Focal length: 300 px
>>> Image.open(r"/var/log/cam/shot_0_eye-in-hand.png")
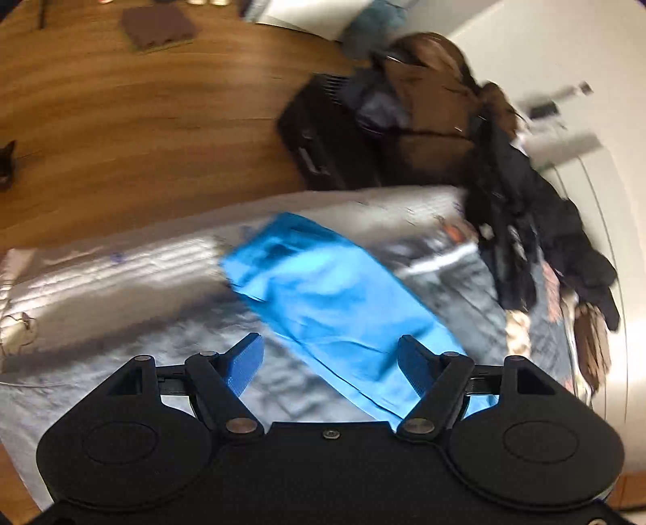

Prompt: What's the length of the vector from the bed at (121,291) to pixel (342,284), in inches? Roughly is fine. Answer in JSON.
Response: {"estimate_in": 8}

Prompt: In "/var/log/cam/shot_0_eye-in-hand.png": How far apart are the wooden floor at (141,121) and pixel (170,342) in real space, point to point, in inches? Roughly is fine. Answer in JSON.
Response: {"estimate_in": 31}

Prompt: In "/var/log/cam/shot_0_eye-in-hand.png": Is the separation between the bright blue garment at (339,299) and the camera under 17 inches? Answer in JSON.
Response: {"estimate": true}

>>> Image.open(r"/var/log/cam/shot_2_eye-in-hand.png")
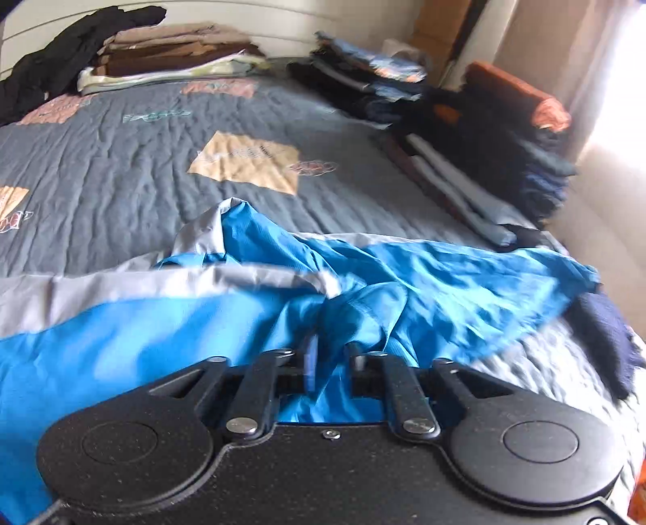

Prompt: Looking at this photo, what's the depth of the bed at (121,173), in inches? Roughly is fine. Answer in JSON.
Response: {"estimate_in": 14}

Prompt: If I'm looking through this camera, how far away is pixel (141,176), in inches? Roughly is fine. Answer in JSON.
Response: {"estimate_in": 15}

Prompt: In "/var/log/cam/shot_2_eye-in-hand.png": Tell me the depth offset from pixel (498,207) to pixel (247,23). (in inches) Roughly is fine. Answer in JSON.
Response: {"estimate_in": 20}

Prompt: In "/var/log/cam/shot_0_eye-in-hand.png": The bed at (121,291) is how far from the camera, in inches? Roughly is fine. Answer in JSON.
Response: {"estimate_in": 9}

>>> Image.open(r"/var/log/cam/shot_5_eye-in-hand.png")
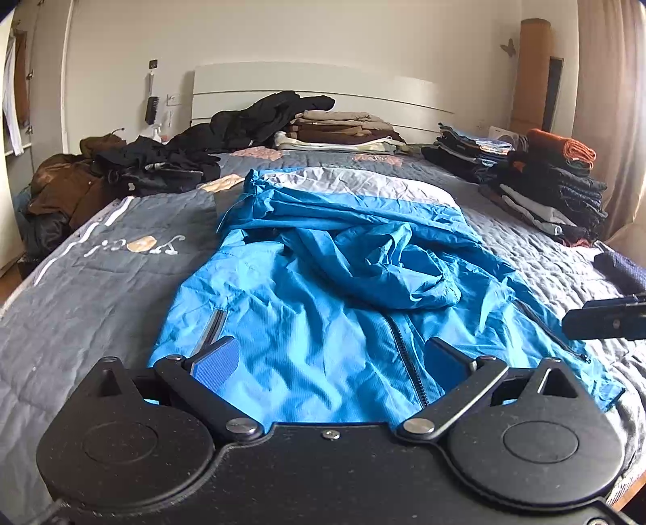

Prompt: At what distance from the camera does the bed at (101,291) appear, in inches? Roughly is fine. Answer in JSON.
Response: {"estimate_in": 14}

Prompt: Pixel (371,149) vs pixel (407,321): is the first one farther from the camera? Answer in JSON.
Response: {"estimate": true}

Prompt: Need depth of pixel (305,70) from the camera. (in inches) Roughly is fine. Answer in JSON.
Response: {"estimate_in": 61}

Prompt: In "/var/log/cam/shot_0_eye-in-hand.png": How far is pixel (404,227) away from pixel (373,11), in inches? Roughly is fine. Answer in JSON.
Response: {"estimate_in": 55}

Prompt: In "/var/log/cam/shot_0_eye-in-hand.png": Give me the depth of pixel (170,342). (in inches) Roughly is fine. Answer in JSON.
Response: {"estimate_in": 9}

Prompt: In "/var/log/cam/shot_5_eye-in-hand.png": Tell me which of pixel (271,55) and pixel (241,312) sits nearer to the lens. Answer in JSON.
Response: {"estimate": "pixel (241,312)"}

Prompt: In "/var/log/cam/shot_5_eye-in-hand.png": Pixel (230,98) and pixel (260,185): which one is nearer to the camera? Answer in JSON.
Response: {"estimate": "pixel (260,185)"}

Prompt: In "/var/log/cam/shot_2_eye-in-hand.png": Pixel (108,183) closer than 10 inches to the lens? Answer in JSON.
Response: {"estimate": false}

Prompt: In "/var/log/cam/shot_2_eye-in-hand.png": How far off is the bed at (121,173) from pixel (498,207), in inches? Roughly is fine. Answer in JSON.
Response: {"estimate_in": 26}

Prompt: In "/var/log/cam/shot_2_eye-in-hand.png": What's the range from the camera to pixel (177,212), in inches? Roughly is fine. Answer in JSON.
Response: {"estimate_in": 14}

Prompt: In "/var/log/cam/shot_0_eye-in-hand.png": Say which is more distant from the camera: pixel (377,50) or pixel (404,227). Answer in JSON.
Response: {"estimate": "pixel (377,50)"}

